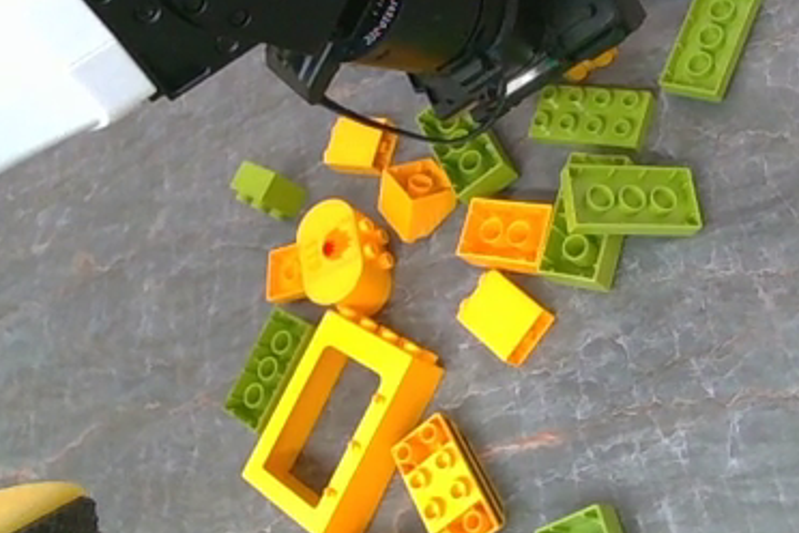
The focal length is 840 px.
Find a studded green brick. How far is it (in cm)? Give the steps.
Pixel: (284, 336)
Endpoints: (241, 420), (295, 317)
Apparent span = √((295 − 241)² + (420 − 317)²) = 116 px
Actual span ≈ 6.3 cm
Depth = focal length × actual span ÷ apparent span = 840 × 6.3 ÷ 116 = 45.6 cm
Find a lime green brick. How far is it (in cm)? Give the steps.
Pixel: (611, 117)
Endpoints: (590, 142), (594, 86)
Apparent span = √((594 − 590)² + (142 − 86)²) = 56 px
Actual span ≈ 3.1 cm
Depth = focal length × actual span ÷ apparent span = 840 × 3.1 ÷ 56 = 46.5 cm
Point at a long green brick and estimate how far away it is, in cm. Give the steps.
Pixel: (611, 200)
Endpoints: (563, 198), (696, 202)
Apparent span = √((696 − 563)² + (202 − 198)²) = 133 px
Actual span ≈ 6.4 cm
Depth = focal length × actual span ÷ apparent span = 840 × 6.4 ÷ 133 = 40.4 cm
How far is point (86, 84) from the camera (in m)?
0.23
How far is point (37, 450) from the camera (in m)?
0.56
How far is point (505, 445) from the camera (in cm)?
40.6
